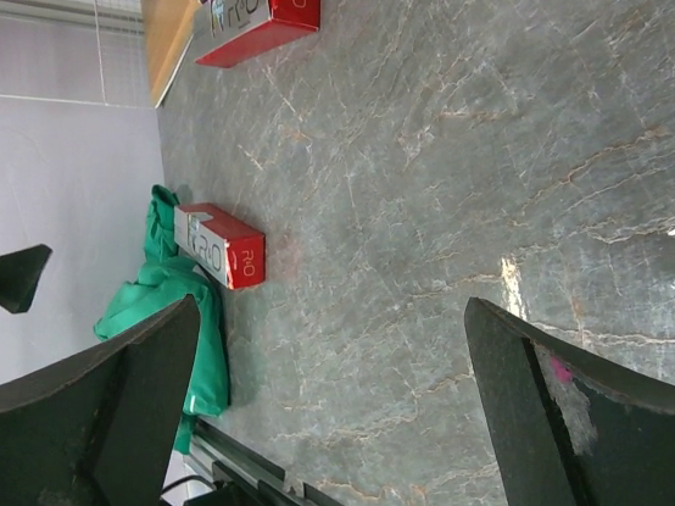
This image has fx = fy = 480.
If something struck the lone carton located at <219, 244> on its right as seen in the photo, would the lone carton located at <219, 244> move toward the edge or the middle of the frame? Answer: the edge
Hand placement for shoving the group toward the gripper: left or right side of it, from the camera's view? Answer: left
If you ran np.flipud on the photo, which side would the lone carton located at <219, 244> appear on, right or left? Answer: left
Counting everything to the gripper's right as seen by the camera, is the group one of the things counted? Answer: no
